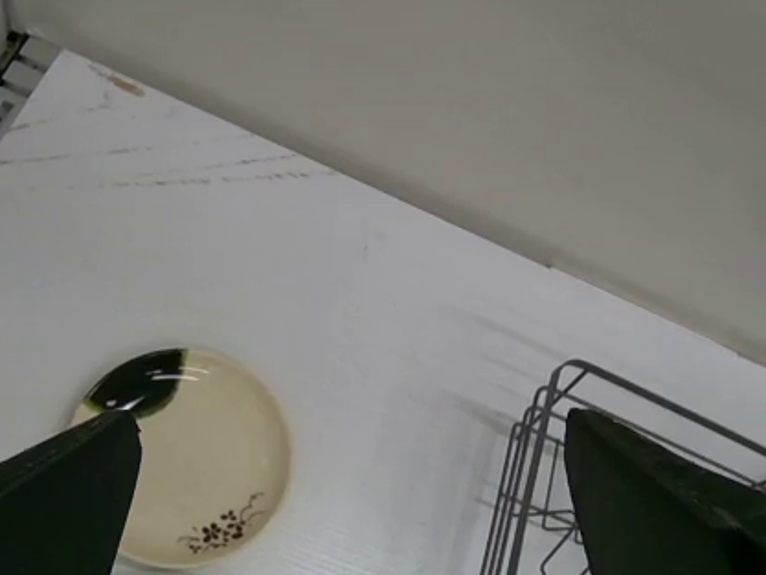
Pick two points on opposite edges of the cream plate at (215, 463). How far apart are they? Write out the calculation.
Physical size ≈ 14.7 cm
Opposite edges: (154, 353), (227, 553)
Size in the image = √((227 − 154)² + (553 − 353)²) = 213 px
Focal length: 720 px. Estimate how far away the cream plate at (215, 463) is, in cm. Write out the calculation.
Distance = focal length × physical size ÷ size in the image = 720 × 14.7 ÷ 213 = 49.7 cm
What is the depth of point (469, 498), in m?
0.565
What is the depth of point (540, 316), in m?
0.658
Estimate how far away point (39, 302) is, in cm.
50.3
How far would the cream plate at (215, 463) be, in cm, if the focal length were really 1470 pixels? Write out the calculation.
Distance = focal length × physical size ÷ size in the image = 1470 × 14.7 ÷ 213 = 101.5 cm
